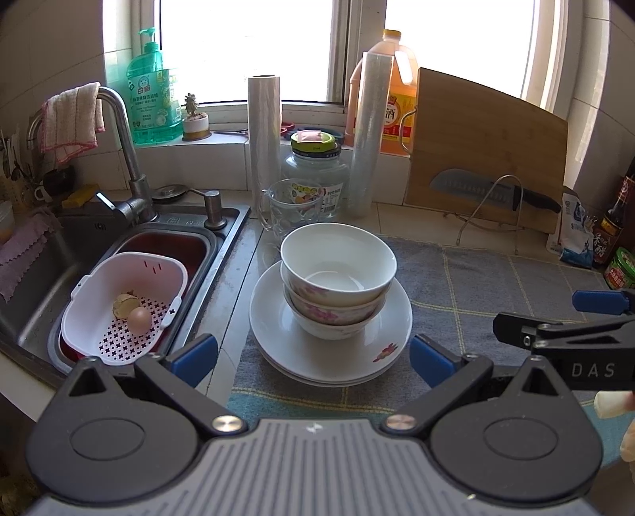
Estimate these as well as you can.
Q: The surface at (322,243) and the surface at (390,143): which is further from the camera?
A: The surface at (390,143) is more distant.
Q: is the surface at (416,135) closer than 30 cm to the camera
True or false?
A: False
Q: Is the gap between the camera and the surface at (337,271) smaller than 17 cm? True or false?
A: False
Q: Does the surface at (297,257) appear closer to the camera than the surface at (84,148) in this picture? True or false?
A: True
